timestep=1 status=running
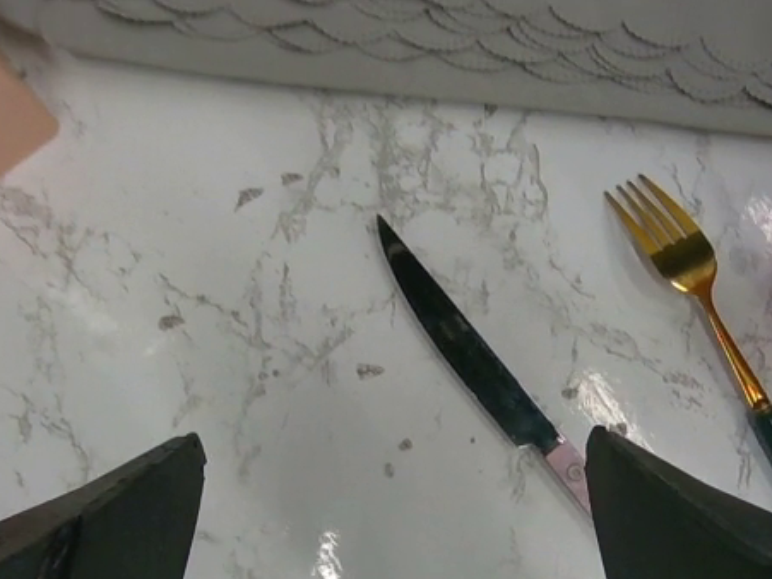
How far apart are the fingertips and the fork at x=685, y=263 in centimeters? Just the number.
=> 18.1
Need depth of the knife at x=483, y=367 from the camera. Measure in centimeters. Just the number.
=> 27.3
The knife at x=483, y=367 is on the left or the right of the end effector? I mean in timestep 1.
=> right
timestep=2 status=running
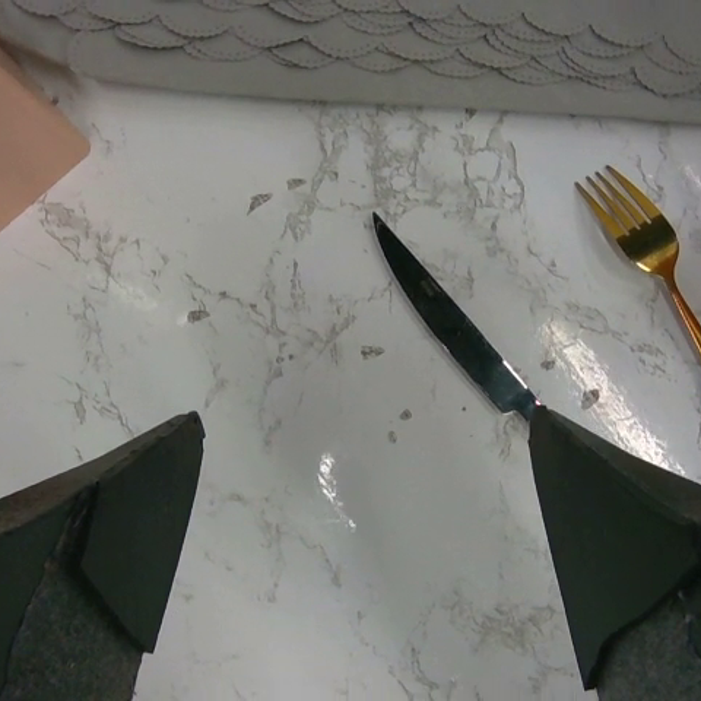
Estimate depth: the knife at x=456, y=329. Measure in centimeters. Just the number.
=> 26.7
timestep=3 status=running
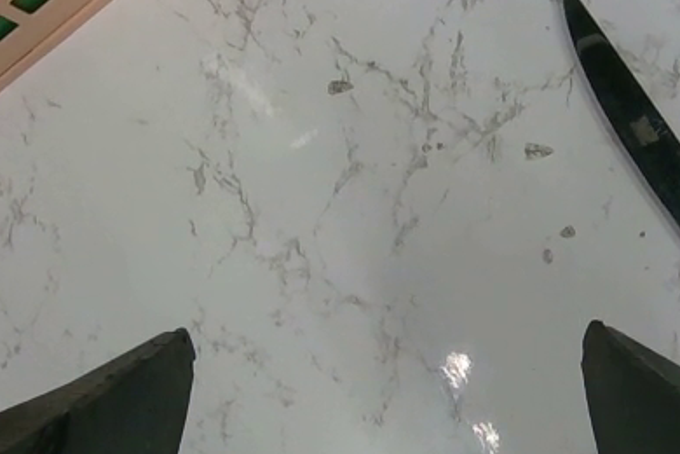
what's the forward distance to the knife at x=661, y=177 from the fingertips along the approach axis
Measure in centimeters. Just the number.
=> 10.3
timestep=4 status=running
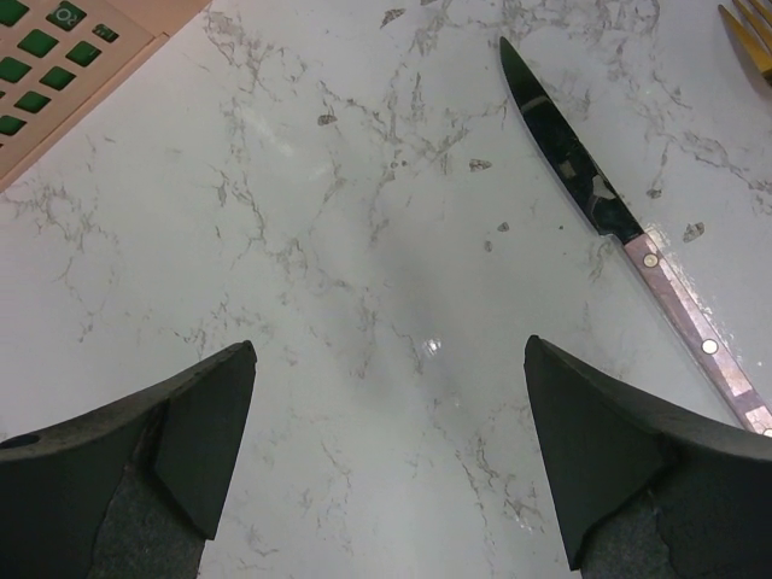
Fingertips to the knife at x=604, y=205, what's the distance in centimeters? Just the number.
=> 13.7
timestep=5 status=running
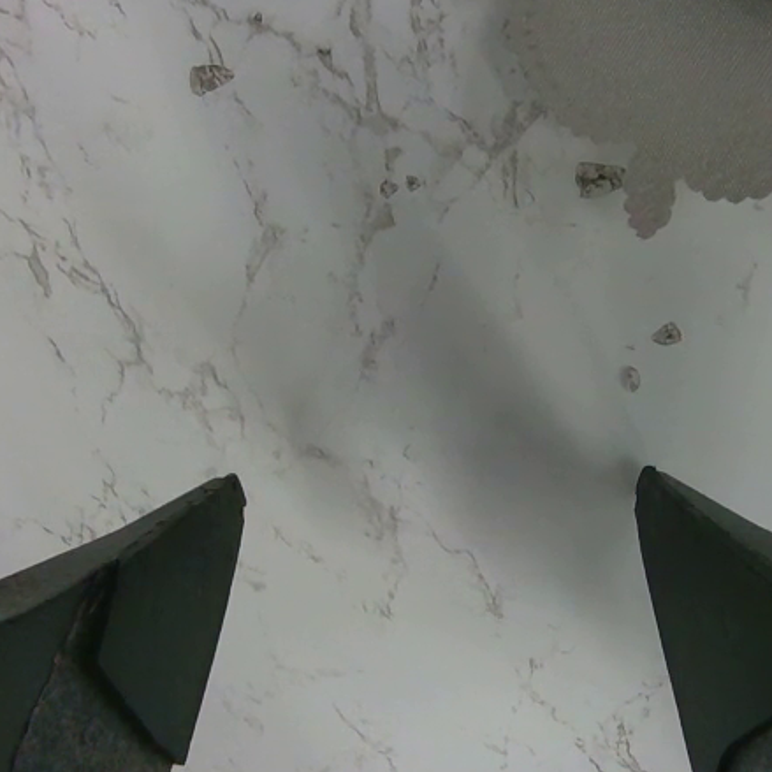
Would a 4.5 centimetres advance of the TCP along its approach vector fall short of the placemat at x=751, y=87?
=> no
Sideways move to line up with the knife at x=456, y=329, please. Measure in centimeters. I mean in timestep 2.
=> right: 4.2
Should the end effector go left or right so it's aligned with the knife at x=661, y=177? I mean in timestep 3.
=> right
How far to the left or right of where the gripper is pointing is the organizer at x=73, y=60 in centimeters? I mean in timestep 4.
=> left: 17.0
